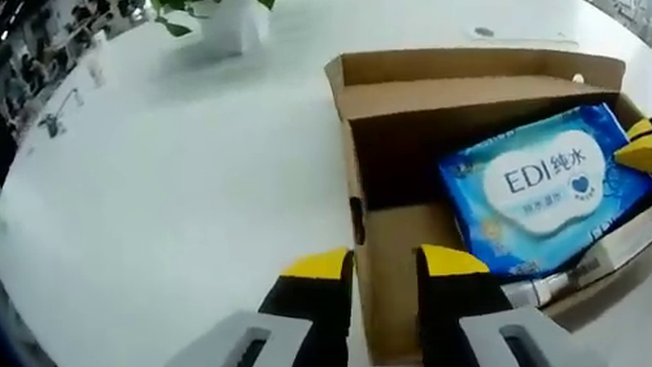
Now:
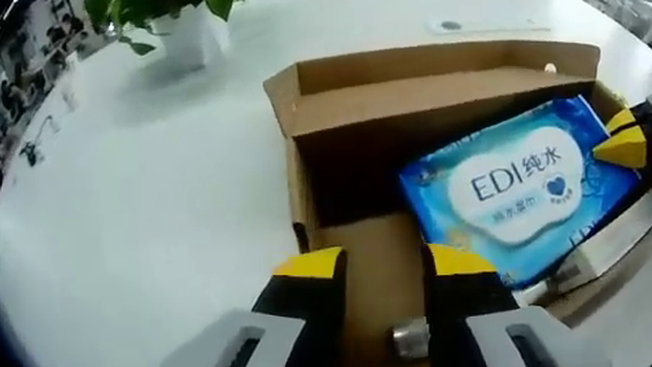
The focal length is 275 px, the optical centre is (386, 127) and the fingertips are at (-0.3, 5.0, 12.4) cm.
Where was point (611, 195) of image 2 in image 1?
[628, 196]
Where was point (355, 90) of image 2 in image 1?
[400, 84]
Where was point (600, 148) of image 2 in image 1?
[621, 152]
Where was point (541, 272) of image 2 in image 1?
[563, 263]
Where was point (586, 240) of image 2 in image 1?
[605, 235]
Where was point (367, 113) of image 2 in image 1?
[414, 105]
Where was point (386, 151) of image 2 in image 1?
[429, 142]
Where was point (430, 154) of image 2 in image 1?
[469, 148]
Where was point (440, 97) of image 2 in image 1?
[479, 96]
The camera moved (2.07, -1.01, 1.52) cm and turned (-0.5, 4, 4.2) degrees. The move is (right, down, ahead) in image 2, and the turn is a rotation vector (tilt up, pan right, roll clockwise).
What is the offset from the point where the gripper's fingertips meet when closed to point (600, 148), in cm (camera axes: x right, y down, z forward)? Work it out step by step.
Same point in image 1: (621, 152)
Lens distortion: too large to triangulate
Depth by eye ≈ 16.4 cm
Right of the camera ≈ 16.6 cm
Down from the camera ≈ 1.6 cm
Offset = (right, down, depth) - fingertips = (16.6, 1.6, 16.4) - (-0.3, 5.0, 12.4) = (16.9, -3.4, 4.0) cm
Between the fingers? no
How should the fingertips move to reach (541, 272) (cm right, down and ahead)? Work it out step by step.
Same point in image 1: (563, 263)
Lens distortion: noticeable, but triangulation still works here
Corrected for the turn = (563, 263) rotated by (0.5, -4, -4.2) degrees = (545, 242)
Parallax in y = 242 - 272 = -30 px
Pixels from centre = 242 - 127 = 115 px
Depth = (focal length · move down - pixels from centre · move ahead) / parallax = (275 · (-1.01) - 115 · 1.52) / (-30) = (-277.75 - 174.8) / (-30) = -452.55 / (-30) = 15.1 cm
Right of the camera ≈ 11.0 cm
Down from the camera ≈ 10.3 cm
Offset = (right, down, depth) - fingertips = (11.0, 10.3, 15.1) - (-0.3, 5.0, 12.4) = (11.3, 5.3, 2.7) cm
Between the fingers? no
